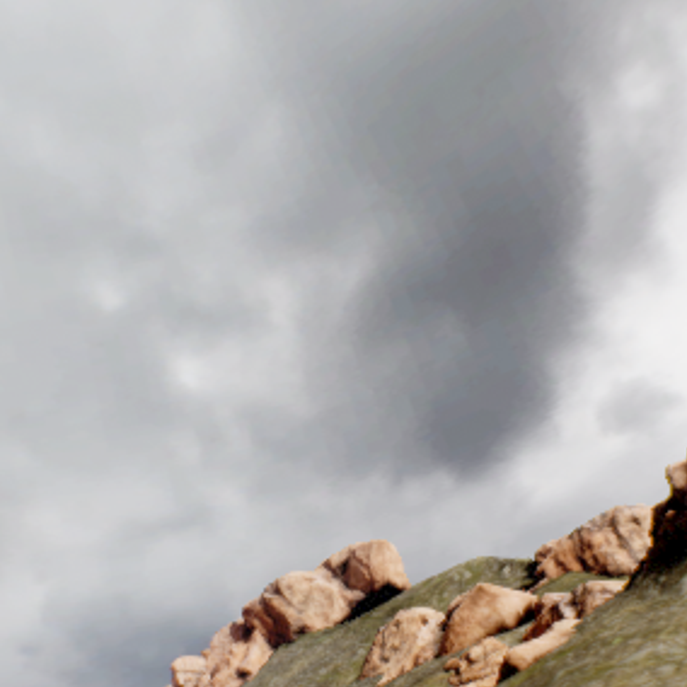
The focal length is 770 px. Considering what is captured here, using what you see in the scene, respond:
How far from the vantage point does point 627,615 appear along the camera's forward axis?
28.6 meters

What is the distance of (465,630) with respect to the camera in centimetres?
6391

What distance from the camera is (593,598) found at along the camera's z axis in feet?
168

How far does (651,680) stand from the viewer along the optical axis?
64.3 ft

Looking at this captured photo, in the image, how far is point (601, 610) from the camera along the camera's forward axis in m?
33.3
